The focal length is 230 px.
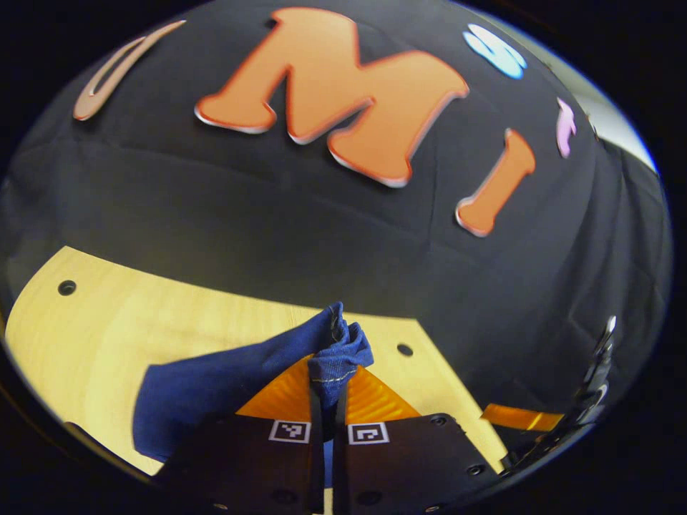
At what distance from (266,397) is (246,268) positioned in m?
0.407

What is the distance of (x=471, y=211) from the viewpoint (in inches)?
17.45

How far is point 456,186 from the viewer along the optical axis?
0.397 m

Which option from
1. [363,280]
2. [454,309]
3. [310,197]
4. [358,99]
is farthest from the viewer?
[454,309]

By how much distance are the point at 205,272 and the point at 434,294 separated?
2.038 feet

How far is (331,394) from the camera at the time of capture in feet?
0.294

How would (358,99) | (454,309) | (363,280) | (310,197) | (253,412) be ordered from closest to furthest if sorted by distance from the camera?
(253,412), (358,99), (310,197), (363,280), (454,309)

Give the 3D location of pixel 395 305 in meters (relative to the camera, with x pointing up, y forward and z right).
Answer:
(-0.159, 0.644, 0.153)

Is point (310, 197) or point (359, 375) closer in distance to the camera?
point (359, 375)

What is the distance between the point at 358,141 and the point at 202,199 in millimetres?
276

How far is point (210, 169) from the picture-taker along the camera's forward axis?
0.294 m

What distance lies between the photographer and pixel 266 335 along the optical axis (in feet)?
1.514

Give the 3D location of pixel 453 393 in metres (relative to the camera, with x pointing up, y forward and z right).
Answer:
(-0.404, 0.456, 0.300)

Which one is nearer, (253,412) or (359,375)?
(253,412)

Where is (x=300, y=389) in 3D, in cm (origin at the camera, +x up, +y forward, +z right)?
(-7.2, 9.1, -1.9)

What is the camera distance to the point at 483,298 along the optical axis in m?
0.712

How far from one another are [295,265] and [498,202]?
0.497 meters

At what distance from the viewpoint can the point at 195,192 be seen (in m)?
0.312

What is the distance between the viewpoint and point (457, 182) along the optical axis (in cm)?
39.0

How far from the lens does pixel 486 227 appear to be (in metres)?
0.486

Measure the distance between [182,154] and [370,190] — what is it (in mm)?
325

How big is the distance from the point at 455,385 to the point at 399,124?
2.296 ft

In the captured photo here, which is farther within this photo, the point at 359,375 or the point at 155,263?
the point at 155,263
